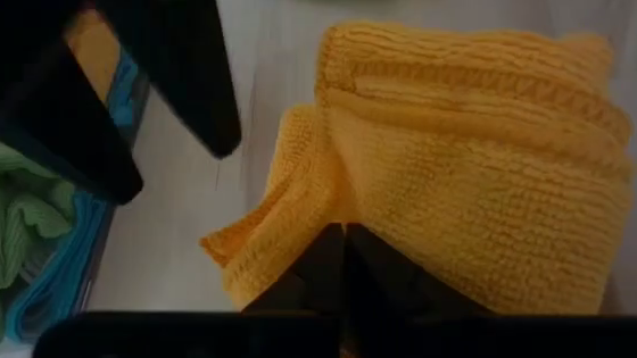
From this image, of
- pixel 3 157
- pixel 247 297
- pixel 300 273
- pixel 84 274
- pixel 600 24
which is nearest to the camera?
pixel 300 273

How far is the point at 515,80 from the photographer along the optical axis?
0.267 ft

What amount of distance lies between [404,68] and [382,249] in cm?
4.7

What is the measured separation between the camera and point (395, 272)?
0.074 meters

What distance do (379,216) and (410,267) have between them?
0.025 meters

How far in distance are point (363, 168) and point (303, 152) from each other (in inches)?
1.24

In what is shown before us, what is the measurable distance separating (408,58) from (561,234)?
54 millimetres

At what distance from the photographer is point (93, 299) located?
21.7 cm

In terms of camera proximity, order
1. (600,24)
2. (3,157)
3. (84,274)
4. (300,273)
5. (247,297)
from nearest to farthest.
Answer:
(300,273) < (247,297) < (600,24) < (3,157) < (84,274)

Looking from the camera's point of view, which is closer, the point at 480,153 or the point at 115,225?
the point at 480,153

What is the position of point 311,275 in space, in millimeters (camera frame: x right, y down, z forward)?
(-1, 19, 72)

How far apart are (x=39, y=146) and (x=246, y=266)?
61 millimetres

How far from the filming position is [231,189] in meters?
0.189

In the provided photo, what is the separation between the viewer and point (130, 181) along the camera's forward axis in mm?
104

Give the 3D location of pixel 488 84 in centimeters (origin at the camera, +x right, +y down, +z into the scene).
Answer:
(3.9, -2.2, 8.4)

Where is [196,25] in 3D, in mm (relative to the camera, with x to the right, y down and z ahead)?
(-25, -31, 74)

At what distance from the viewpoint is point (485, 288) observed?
0.268 ft

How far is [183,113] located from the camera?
83 mm

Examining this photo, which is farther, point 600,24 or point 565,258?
point 600,24

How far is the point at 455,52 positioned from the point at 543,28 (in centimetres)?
7.4

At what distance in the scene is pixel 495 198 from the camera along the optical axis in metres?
0.082

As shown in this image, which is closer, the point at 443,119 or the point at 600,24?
the point at 443,119

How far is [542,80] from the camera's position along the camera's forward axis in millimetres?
80
